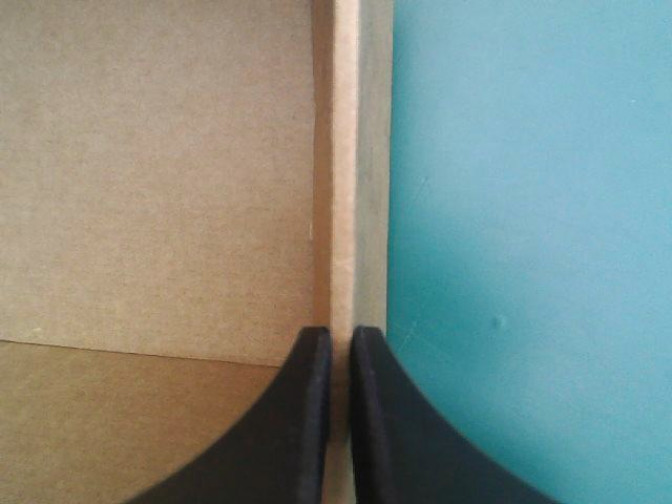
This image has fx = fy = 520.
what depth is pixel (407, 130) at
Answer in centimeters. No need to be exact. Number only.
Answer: 23
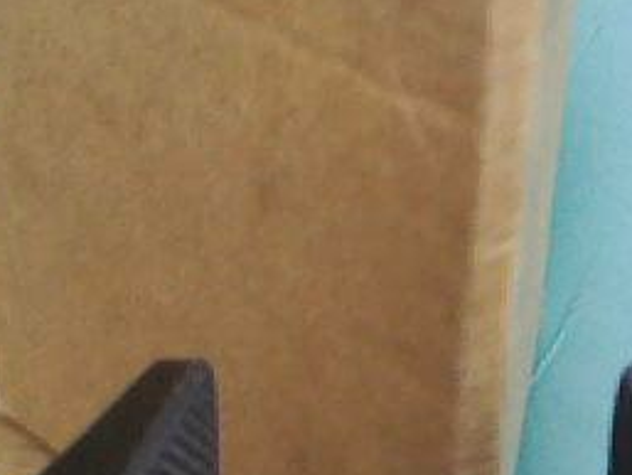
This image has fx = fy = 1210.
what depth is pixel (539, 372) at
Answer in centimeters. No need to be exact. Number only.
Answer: 24
